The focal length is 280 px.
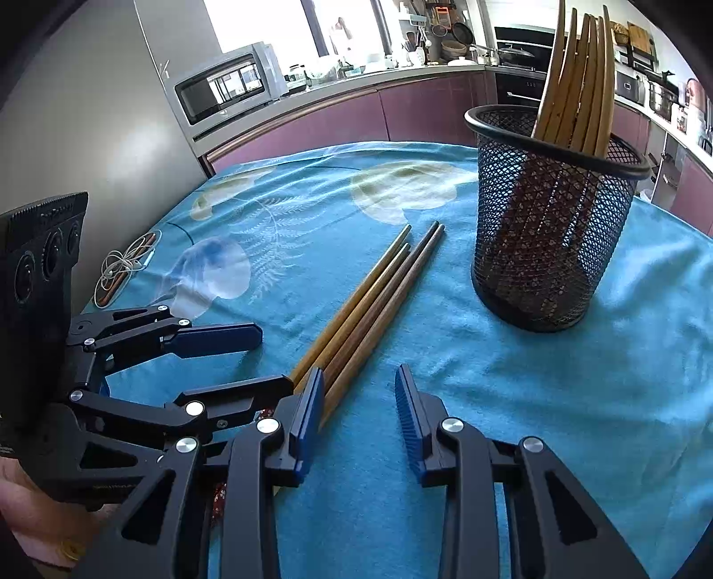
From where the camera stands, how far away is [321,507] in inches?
3.79

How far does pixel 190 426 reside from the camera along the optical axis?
0.08 meters

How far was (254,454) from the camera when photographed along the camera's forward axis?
0.208 feet

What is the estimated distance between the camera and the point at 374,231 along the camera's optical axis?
0.21 metres

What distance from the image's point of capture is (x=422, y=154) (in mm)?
278

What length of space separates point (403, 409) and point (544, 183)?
0.330 ft

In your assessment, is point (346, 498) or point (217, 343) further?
point (217, 343)

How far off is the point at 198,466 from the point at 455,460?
0.238 feet

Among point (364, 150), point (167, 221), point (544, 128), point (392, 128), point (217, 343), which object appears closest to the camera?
point (544, 128)

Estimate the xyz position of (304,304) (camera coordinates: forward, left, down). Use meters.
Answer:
(0.176, 0.035, -0.003)

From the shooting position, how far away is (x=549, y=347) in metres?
0.12

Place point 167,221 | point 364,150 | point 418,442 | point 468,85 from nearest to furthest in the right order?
point 418,442 → point 364,150 → point 167,221 → point 468,85

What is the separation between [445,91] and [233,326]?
169.1 cm

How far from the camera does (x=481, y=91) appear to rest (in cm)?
141.3

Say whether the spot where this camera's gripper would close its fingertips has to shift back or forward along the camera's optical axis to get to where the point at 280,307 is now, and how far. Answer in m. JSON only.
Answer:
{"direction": "forward", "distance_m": 0.050}

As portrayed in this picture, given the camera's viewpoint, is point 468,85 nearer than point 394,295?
No

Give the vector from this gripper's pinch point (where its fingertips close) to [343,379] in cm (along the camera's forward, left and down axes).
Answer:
(0.1, 0.8, -0.2)

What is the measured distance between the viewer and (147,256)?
310 millimetres

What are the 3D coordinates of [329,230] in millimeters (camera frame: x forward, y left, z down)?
(223, 23, -65)

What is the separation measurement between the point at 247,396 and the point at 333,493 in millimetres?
58

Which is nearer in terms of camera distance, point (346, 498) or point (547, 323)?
point (346, 498)

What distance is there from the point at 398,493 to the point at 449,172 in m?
0.28

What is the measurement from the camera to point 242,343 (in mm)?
154

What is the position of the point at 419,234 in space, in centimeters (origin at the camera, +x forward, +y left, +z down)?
(19.4, -4.6, -5.5)

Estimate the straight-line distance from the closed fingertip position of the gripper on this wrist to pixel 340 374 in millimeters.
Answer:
11

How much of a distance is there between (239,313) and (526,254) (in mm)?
182

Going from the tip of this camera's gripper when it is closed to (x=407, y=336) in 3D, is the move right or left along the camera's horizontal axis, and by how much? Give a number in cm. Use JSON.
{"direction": "right", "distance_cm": 2.5}
